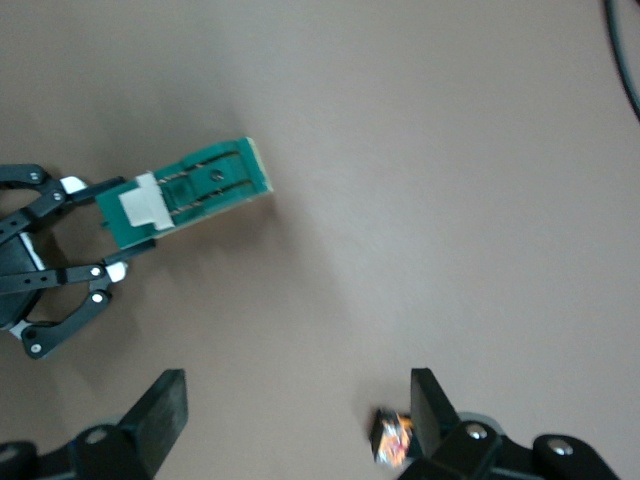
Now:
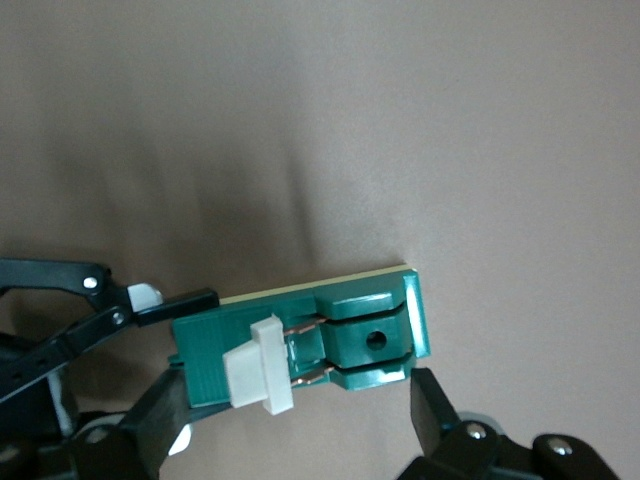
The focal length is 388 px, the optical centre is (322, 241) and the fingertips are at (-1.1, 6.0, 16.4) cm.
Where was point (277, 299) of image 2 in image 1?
[158, 170]
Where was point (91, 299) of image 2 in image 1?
[39, 188]
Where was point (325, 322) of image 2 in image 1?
[185, 173]
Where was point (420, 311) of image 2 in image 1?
[258, 162]
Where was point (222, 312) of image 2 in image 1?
[125, 185]
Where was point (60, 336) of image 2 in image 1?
[23, 209]
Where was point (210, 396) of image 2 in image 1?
[129, 239]
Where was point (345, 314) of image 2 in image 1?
[194, 163]
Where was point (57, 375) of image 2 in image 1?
[27, 235]
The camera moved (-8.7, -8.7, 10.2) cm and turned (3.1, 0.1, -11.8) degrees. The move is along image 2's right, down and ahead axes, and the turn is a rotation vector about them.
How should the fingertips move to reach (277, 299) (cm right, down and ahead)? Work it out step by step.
Same point in image 1: (158, 170)
Lens distortion: small
Without the rotation = (158, 170) rotated by (-3.1, -0.1, 11.8) degrees = (175, 160)
Disparity in y = 160 - 299 = -139 px
Pixels from centre = 160 - 241 = -81 px
Depth = (focal length × move down - pixels from centre × move ahead) / disparity = (388 × (-8.7) - (-81) × 10.2) / (-139) = (-3375.6 - (-826.2)) / (-139) = -2549.4 / (-139) = 18.3 cm
Right of the camera = (x - centre x) × depth / focal length = (277 - 322) × 18.3 / 388 = -2.1 cm
Down from the camera = (y - centre y) × depth / focal length = (299 - 241) × 18.3 / 388 = 2.7 cm
From the fingertips = (right, down, depth) - fingertips = (-2.1, 2.7, 18.3) - (-1.1, 6.0, 16.4) = (-1.0, -3.3, 1.9) cm
If I closed now, would that point be between the fingertips? no
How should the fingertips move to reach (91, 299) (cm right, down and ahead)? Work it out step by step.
Same point in image 1: (39, 188)
Lens distortion: small
Without the rotation = (39, 188) rotated by (-3.1, -0.1, 11.8) degrees = (55, 153)
Disparity in y = 153 - 299 = -146 px
Pixels from centre = 153 - 241 = -88 px
Depth = (focal length × move down - pixels from centre × move ahead) / disparity = (388 × (-8.7) - (-88) × 10.2) / (-146) = (-3375.6 - (-897.6)) / (-146) = -2478 / (-146) = 17.0 cm
Right of the camera = (x - centre x) × depth / focal length = (91 - 322) × 17.0 / 388 = -10.1 cm
Down from the camera = (y - centre y) × depth / focal length = (299 - 241) × 17.0 / 388 = 2.5 cm
From the fingertips = (right, down, depth) - fingertips = (-10.1, 2.5, 17.0) - (-1.1, 6.0, 16.4) = (-9.0, -3.5, 0.6) cm
If I closed now, would that point be between the fingertips? no
